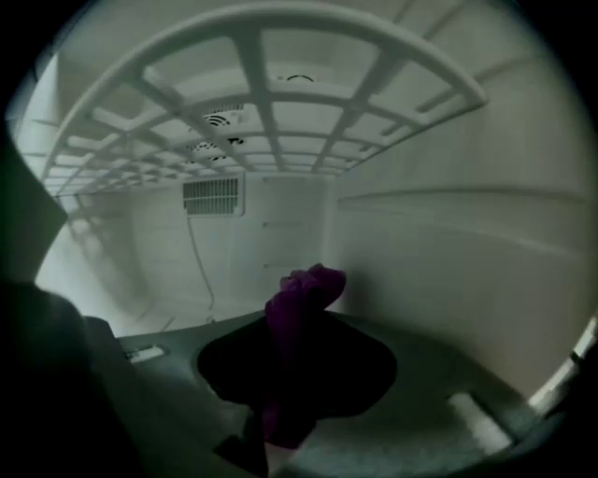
The distance from the camera to the purple cloth at [299, 309] comes out to 7.8 centimetres.
The estimated distance from the purple cloth at [299, 309] to the fan vent at [214, 196] is 18.1 centimetres.
The depth gap between the spot at pixel [335, 246] and the farther spot at pixel [235, 292] is 3.5 centimetres.
In camera coordinates, the fan vent at [214, 196] has a depth of 17.1 centimetres.
The distance from the camera to the spot at pixel [266, 179] comes out to 17.0 centimetres.
The camera is separated from the spot at pixel [189, 291] by 19.5 centimetres.
The spot at pixel [235, 292] and the spot at pixel [234, 323] sit about 15.0 centimetres from each other.
